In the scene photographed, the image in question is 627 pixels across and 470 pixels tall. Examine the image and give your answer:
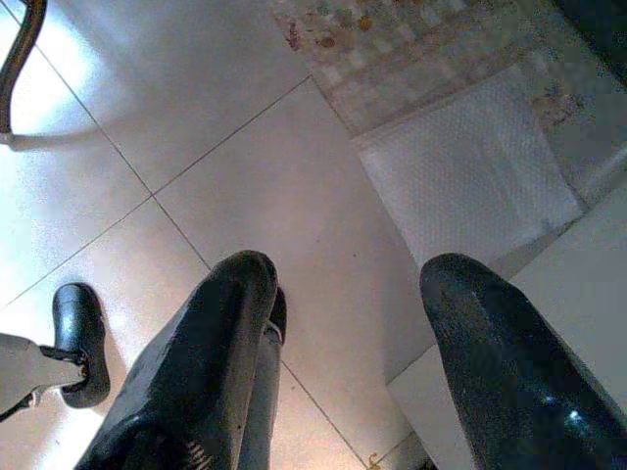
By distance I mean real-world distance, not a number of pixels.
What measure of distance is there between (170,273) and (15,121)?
1.124 ft

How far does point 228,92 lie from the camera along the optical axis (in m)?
0.651

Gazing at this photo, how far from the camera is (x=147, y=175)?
63.3cm

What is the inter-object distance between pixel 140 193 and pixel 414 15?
21.67 inches

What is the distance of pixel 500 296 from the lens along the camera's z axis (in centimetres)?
7.3

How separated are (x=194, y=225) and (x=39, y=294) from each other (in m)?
0.261

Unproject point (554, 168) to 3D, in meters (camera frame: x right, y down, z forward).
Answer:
(0.412, -0.105, 0.679)

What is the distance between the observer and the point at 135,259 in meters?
0.626

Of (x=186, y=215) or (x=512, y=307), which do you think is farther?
(x=186, y=215)

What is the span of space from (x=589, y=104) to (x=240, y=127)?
605 millimetres

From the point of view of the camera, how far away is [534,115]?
0.683m

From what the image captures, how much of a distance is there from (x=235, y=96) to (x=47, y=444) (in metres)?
0.618

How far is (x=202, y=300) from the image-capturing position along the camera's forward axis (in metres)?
0.072

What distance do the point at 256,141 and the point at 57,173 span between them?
0.317m

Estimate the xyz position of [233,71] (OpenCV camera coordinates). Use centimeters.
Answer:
(-13.4, -26.2, 65.5)

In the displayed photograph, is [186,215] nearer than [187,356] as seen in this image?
No

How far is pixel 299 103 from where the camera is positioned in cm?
66.0

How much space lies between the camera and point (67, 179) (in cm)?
62.4

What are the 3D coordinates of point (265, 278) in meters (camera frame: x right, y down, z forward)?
(-0.012, 0.012, 0.096)

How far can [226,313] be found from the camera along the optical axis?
2.72 inches

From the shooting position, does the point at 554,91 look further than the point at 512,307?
Yes
